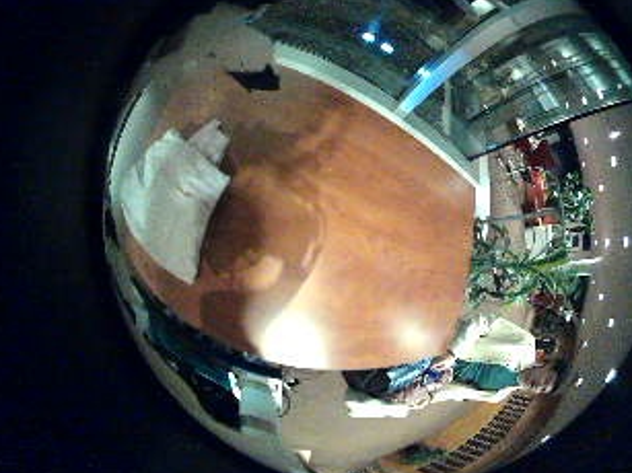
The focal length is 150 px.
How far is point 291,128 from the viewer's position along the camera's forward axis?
280 millimetres

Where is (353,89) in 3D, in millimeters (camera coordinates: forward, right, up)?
(559, 114, 736)

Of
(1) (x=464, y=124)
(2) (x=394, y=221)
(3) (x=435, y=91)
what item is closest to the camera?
(2) (x=394, y=221)

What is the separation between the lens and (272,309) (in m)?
0.284

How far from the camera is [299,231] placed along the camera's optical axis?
287 millimetres

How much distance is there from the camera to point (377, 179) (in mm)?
298

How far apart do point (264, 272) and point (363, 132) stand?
0.351 meters

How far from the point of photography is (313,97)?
281 millimetres

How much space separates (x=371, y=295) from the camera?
29.9 centimetres

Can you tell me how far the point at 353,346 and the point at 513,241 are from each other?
10.581ft

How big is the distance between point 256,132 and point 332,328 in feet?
1.321

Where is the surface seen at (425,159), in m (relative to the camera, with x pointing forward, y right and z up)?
(0.310, 0.284, 0.209)

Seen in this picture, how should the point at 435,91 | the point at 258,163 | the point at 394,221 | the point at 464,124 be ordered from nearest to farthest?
the point at 258,163 < the point at 394,221 < the point at 435,91 < the point at 464,124

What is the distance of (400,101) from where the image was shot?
50.7 centimetres

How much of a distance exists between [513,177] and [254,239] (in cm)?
433.3

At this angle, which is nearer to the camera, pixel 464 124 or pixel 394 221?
pixel 394 221

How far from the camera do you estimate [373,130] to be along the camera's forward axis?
0.972 ft

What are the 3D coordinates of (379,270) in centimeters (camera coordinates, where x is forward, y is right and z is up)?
(30.1, 12.5, -7.4)

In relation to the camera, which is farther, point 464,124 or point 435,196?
point 464,124

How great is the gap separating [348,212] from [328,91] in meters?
0.306

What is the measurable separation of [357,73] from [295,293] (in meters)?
0.962

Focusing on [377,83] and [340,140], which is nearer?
[340,140]

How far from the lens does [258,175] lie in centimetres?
27.8
